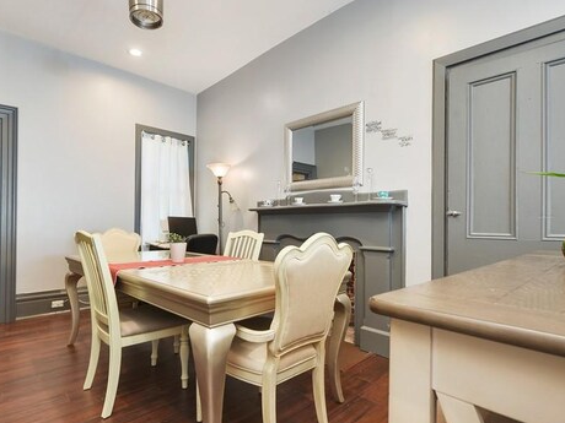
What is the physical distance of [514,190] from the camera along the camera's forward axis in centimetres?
224

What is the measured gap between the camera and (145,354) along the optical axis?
7.77 ft

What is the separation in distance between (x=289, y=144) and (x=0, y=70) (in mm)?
3060

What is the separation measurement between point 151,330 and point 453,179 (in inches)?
88.0

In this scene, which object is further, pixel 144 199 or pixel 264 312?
pixel 144 199

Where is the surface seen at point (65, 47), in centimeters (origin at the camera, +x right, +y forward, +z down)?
(-243, 330, -184)

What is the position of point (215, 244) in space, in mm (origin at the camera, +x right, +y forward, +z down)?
(-813, 3718, 393)

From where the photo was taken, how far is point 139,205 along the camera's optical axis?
4.01 m

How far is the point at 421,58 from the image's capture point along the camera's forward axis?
8.49 feet

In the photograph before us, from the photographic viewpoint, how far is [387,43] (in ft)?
9.07

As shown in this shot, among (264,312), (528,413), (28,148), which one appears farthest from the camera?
(28,148)

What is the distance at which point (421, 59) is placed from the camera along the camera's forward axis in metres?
2.59

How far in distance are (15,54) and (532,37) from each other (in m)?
4.41

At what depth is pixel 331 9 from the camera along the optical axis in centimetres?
307

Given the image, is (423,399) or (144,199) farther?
(144,199)

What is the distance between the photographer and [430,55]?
2549 millimetres

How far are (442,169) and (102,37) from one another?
3469 millimetres

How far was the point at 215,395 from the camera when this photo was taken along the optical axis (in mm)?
1194

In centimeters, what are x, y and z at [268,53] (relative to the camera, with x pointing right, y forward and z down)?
(-19, 373, -183)

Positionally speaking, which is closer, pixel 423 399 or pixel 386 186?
pixel 423 399

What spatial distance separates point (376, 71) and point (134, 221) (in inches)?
126

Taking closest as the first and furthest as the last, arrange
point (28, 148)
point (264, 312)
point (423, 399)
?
point (423, 399) → point (264, 312) → point (28, 148)

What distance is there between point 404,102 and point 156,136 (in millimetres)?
3100
